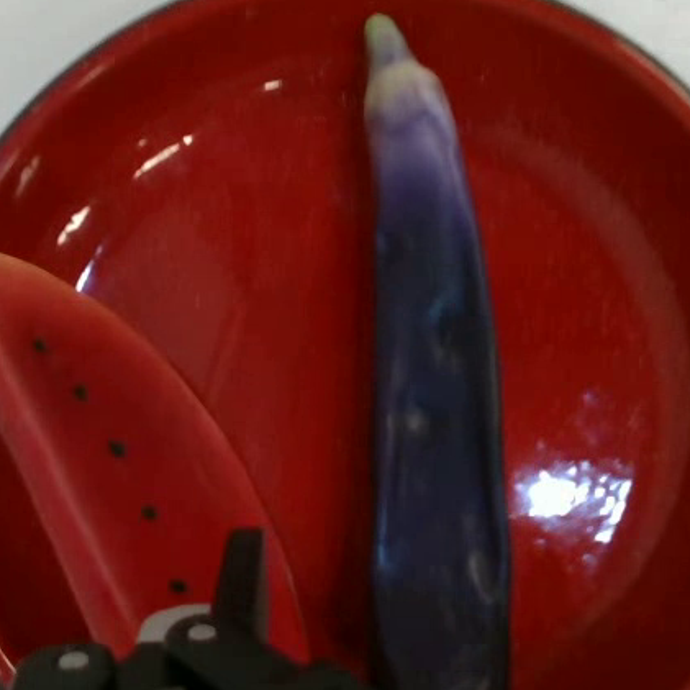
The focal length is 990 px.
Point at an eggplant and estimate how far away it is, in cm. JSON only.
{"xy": [430, 367], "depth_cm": 25.6}
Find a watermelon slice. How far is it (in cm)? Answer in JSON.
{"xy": [87, 431], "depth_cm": 23.7}
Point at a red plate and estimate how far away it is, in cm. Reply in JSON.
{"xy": [626, 317], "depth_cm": 28.5}
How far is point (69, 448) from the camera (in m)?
0.230
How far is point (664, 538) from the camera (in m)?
0.268
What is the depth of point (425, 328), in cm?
25.9
